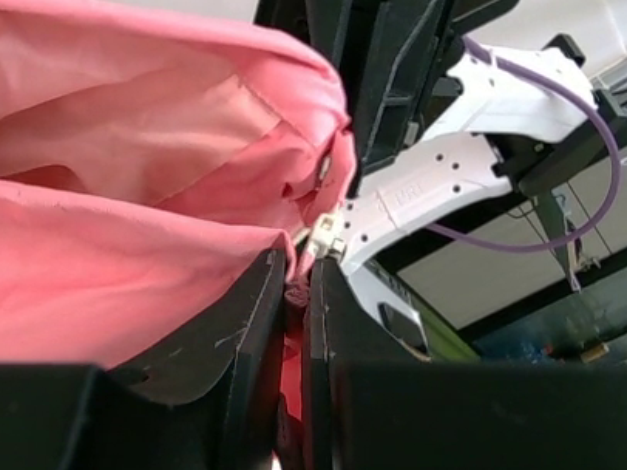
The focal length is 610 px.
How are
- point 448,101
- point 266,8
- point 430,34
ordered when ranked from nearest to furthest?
point 430,34 < point 266,8 < point 448,101

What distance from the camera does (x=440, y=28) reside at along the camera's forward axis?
0.225 metres

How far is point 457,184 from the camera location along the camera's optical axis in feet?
1.860

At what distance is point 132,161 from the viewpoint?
0.177 meters

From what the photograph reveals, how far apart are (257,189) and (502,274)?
3768mm

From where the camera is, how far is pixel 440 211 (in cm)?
58.2

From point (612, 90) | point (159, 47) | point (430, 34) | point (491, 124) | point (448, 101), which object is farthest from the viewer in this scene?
point (612, 90)

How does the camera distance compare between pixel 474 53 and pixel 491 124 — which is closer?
pixel 474 53

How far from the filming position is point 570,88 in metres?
0.465

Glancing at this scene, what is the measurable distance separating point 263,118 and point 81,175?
2.42 inches

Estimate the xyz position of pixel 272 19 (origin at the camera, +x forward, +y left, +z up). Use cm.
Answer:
(22.7, 1.6, 8.2)

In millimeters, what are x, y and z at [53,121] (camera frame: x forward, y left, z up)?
(176, 76, 33)

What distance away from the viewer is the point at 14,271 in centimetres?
16.7

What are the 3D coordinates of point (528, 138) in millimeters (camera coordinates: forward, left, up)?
(536, -193, 87)

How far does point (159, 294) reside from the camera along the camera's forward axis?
0.163 metres

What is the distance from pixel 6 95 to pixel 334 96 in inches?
3.59

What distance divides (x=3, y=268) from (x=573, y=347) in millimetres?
4487

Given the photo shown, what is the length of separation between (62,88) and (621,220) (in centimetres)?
383.4

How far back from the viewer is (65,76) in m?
0.163

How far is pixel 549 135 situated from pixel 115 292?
436 mm

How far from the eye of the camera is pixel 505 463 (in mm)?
32

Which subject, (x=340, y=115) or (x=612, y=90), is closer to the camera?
(x=340, y=115)

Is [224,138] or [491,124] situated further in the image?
[491,124]
